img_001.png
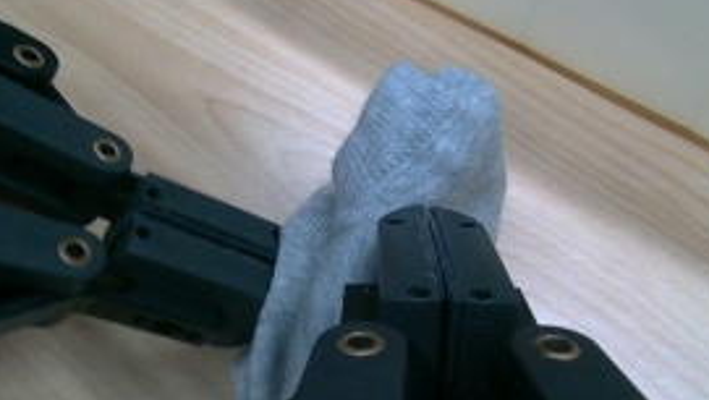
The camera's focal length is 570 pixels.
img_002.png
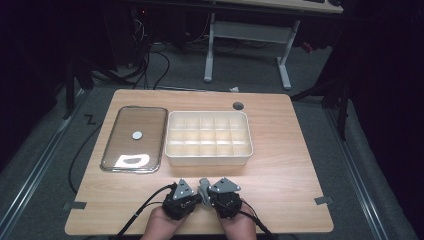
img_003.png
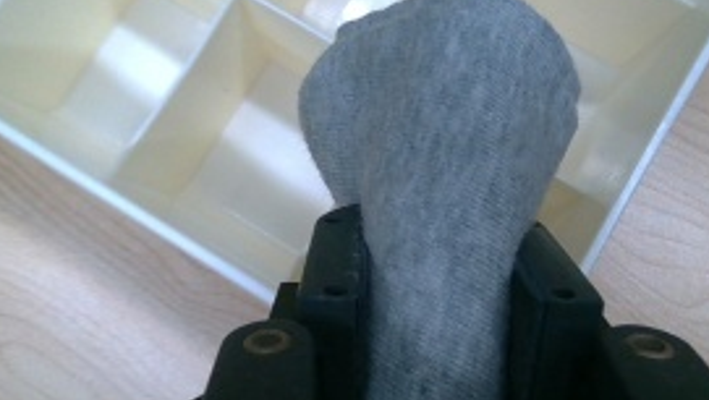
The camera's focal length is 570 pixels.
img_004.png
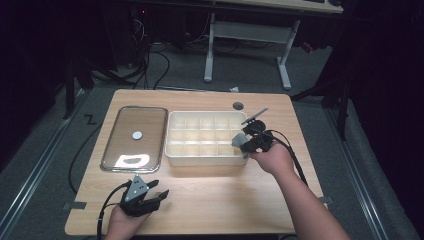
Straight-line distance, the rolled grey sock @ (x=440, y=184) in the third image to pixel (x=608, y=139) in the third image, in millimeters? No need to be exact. 105 mm
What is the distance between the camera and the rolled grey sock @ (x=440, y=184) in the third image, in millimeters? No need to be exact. 83 mm
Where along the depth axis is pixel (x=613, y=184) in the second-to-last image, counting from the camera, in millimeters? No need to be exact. 134 mm
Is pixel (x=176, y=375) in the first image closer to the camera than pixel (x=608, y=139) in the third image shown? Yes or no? yes
